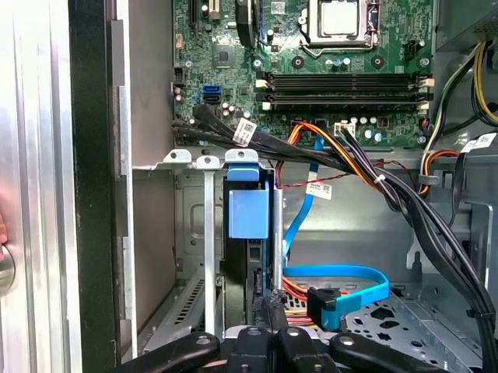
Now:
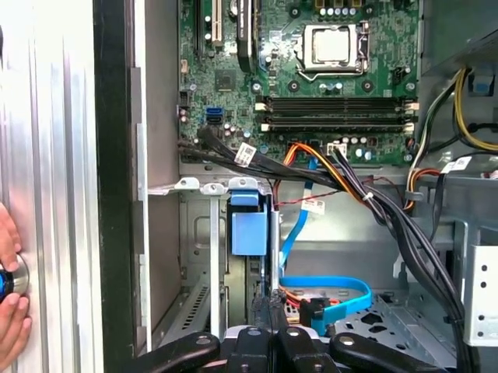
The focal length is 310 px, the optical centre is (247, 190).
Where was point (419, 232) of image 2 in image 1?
[437, 217]
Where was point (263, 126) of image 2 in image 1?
[264, 104]
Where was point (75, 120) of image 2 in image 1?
[64, 102]
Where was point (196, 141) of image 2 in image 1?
[192, 121]
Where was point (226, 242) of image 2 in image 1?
[223, 228]
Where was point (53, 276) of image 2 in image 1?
[41, 268]
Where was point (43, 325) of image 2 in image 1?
[30, 324]
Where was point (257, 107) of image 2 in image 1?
[257, 84]
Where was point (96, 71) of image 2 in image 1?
[71, 24]
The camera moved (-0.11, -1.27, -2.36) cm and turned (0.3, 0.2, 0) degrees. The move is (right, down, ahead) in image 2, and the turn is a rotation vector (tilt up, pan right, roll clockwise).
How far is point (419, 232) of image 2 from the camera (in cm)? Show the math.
Match in image 1: (437, 217)
Lens distortion: small
Corrected for the turn = (437, 217) rotated by (-0.3, -0.2, 0) degrees = (436, 219)
Shift in x = 436 - 419 = 17 px
Pixels from centre = 436 - 247 = 189 px
Depth = (focal length * move right - pixels from centre * move ahead) / shift = (310 * (-0.11) - 189 * (-2.36)) / 17 = (-34.1 - (-446.04)) / 17 = 411.94 / 17 = 24.2 cm
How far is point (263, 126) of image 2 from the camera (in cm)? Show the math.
Match in image 1: (264, 104)
Lens distortion: small
Corrected for the turn = (264, 104) rotated by (-0.3, -0.2, 0) degrees = (263, 106)
Shift in y = 106 - 126 = -20 px
Pixels from centre = 106 - 190 = -84 px
Depth = (focal length * move down - pixels from centre * move ahead) / shift = (310 * (-1.27) - (-84) * (-2.36)) / (-20) = (-393.7 - 198.24) / (-20) = -591.94 / (-20) = 29.6 cm
